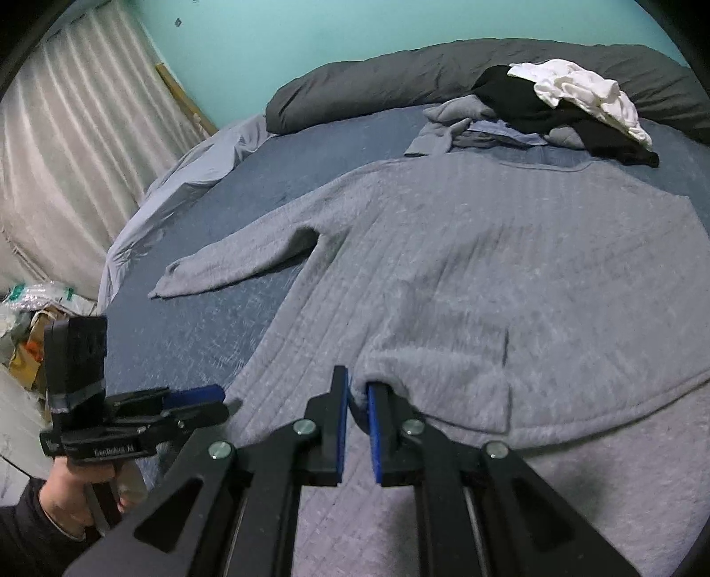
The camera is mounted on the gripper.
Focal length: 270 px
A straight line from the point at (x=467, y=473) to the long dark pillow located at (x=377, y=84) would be 910 millimetres long.
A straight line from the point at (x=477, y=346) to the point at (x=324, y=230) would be 208 millimetres long.
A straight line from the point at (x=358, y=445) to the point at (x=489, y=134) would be 474 millimetres long.
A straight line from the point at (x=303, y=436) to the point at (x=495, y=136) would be 482 millimetres long.
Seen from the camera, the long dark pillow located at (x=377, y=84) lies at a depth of 626 millimetres.
